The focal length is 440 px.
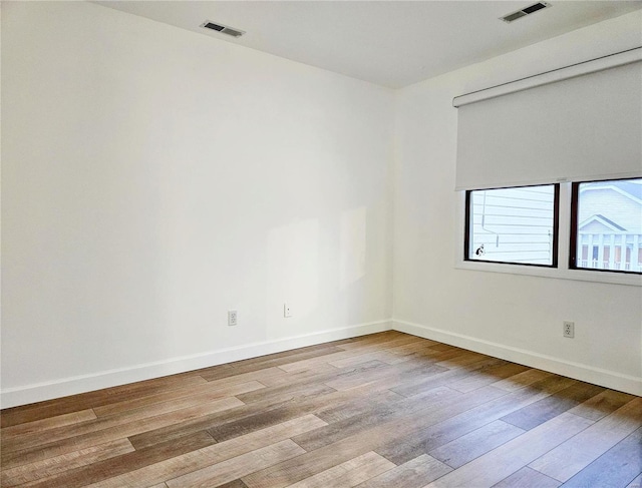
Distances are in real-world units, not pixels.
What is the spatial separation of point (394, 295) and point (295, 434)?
256cm

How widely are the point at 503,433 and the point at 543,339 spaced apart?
1300 mm

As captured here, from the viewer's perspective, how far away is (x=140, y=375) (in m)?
3.09

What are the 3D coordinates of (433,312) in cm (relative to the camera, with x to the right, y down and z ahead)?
(111, 67, 428)

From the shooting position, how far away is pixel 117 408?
2.63 metres

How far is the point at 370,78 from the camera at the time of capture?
4.26 metres

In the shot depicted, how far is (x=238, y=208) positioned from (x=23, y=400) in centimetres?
190

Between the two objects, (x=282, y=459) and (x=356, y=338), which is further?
(x=356, y=338)

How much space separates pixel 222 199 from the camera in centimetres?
343

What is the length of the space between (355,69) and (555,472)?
3416mm

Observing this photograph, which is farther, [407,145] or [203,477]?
[407,145]

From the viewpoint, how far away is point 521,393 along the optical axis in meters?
2.95

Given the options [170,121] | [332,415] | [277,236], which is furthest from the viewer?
[277,236]

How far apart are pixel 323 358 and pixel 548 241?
6.66 feet

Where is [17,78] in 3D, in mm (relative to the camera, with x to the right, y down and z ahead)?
(-1822, -994, 2617)

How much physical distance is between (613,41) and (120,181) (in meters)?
3.50

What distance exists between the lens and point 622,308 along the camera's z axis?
117 inches

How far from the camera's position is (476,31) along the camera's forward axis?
10.5 ft

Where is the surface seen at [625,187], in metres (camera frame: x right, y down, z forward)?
(2.10, -0.39, 3.01)

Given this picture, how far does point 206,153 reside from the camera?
3346 mm

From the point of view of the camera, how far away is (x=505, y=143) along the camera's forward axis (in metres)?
3.63

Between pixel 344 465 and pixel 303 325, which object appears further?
pixel 303 325

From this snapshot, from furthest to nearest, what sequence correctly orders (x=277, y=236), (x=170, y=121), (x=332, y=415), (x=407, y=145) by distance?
(x=407, y=145) → (x=277, y=236) → (x=170, y=121) → (x=332, y=415)
